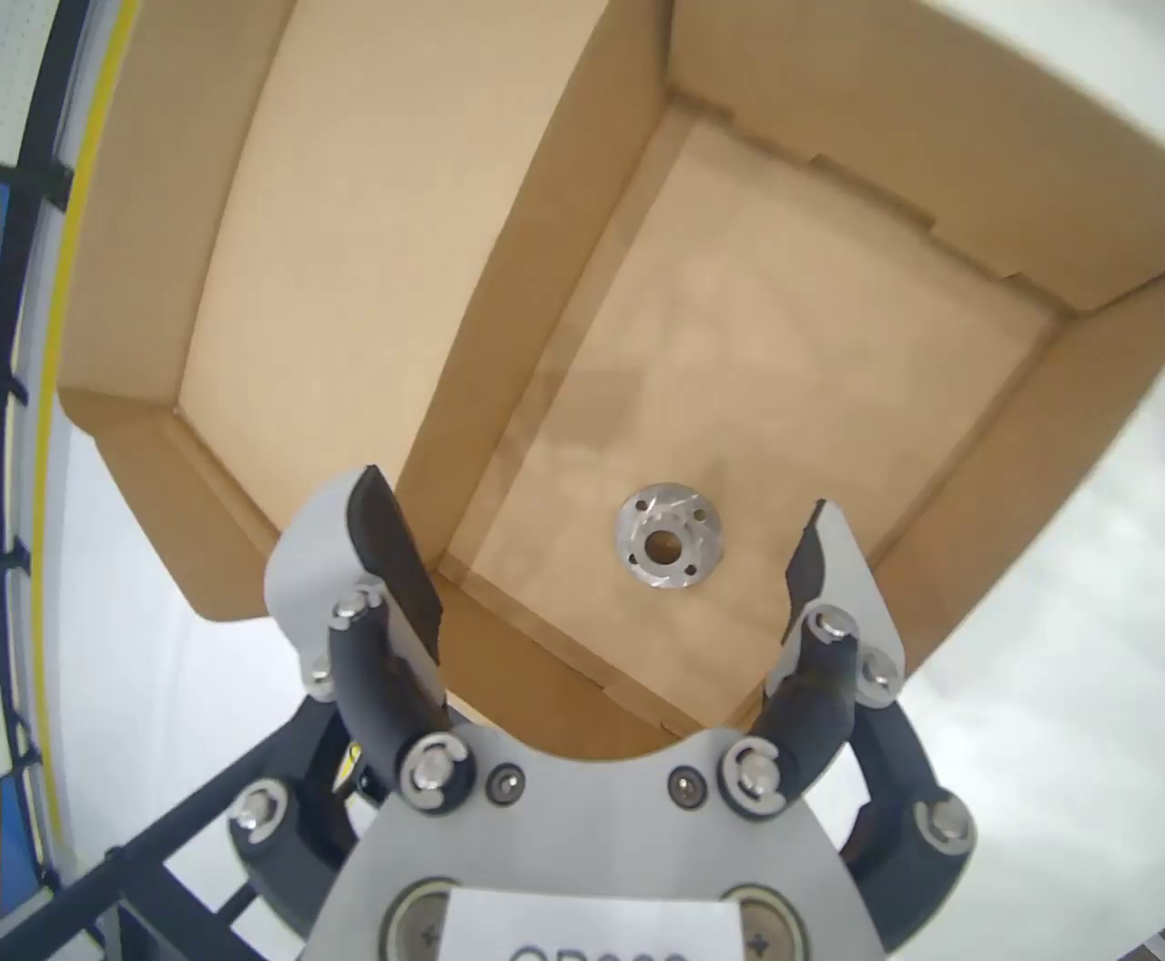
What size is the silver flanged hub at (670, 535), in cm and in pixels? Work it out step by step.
True span ≈ 5.5 cm
Opposite edges: (615, 535), (721, 535)
Apparent span = 721 - 615 = 106 px
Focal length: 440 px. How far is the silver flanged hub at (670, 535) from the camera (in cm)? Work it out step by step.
Depth = focal length × true span / apparent span = 440 × 5.5 / 106 = 22.8 cm
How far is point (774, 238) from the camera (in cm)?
20.2
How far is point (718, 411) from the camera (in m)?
0.221
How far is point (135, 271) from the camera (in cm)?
22.7
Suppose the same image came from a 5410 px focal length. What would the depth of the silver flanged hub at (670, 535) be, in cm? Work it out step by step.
Depth = focal length × true span / apparent span = 5410 × 5.5 / 106 = 280.7 cm
